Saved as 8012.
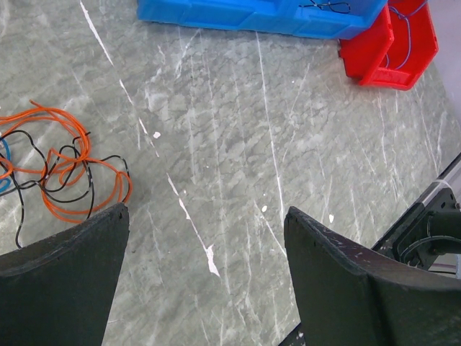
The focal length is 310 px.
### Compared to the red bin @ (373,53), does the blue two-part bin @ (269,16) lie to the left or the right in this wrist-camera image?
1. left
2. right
1

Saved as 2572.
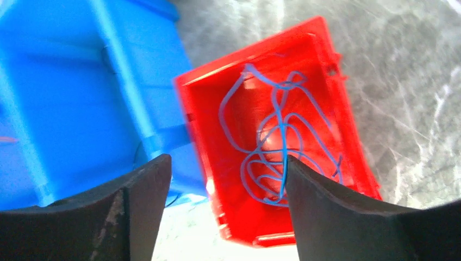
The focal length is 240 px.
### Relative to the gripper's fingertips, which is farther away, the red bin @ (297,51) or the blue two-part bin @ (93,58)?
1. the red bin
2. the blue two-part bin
2

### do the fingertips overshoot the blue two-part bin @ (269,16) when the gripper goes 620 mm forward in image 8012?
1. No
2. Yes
2

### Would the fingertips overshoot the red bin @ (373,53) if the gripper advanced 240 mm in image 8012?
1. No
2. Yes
1

